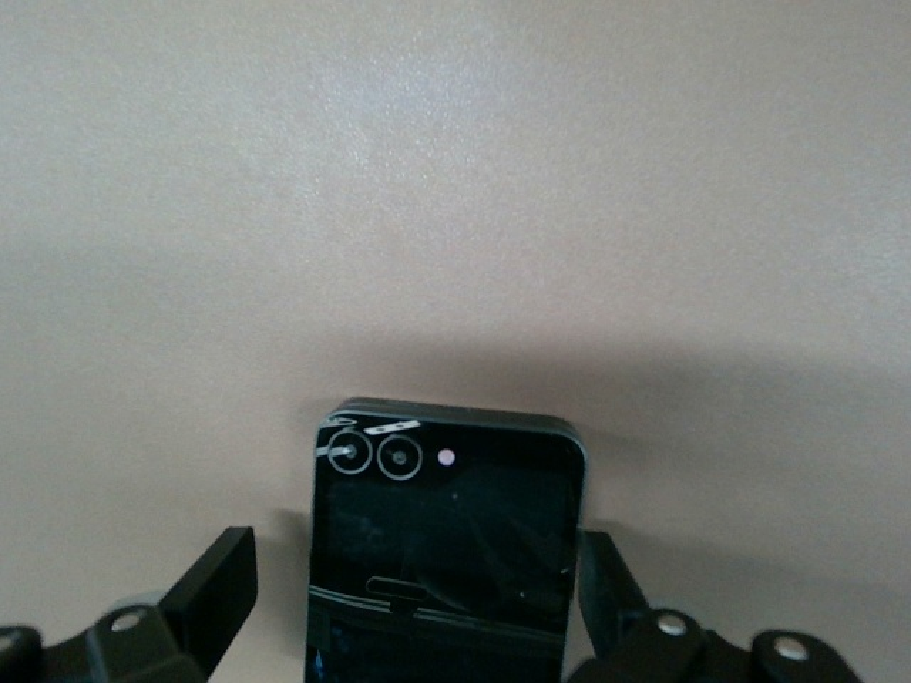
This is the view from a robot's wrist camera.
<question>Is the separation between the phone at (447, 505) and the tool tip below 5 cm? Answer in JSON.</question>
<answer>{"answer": true}</answer>
